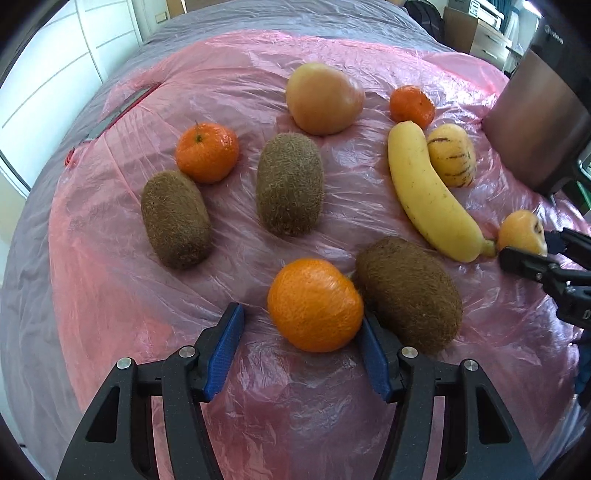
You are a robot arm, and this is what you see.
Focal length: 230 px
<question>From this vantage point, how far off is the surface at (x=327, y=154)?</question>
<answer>approximately 15.4 centimetres</answer>
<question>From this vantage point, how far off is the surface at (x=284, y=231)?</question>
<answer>approximately 12.1 centimetres</answer>
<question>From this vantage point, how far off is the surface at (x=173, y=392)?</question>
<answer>approximately 5.1 centimetres</answer>
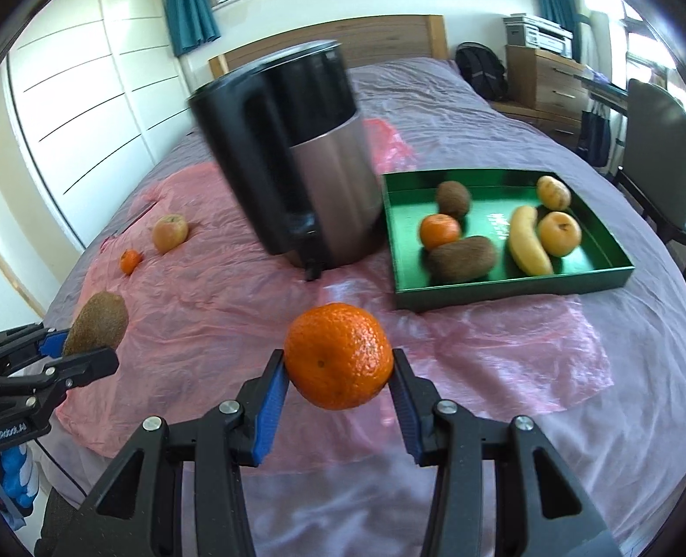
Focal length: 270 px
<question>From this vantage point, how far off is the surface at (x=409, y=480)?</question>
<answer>approximately 13.3 centimetres</answer>
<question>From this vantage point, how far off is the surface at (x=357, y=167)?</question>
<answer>approximately 23.9 centimetres</answer>
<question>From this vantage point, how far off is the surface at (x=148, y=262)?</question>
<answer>approximately 38.7 centimetres</answer>
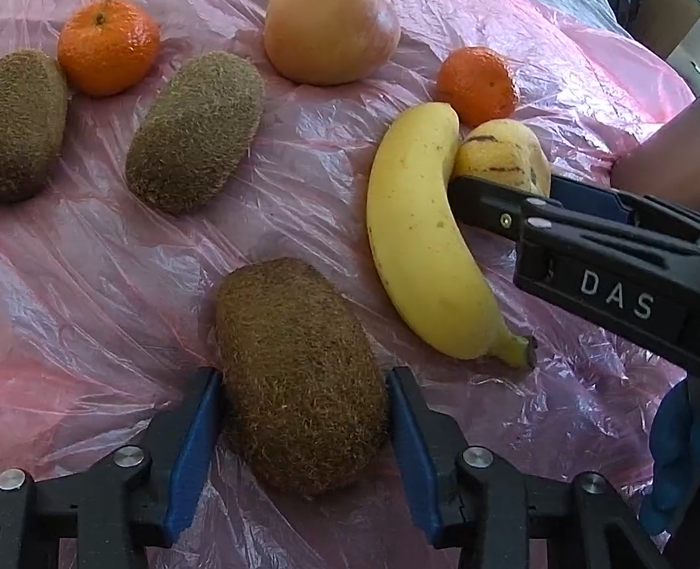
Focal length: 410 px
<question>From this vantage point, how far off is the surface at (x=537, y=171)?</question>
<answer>approximately 15.7 centimetres</answer>
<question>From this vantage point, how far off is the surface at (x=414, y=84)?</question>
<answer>approximately 19.8 centimetres</answer>
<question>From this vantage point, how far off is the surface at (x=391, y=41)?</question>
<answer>approximately 17.7 centimetres</answer>
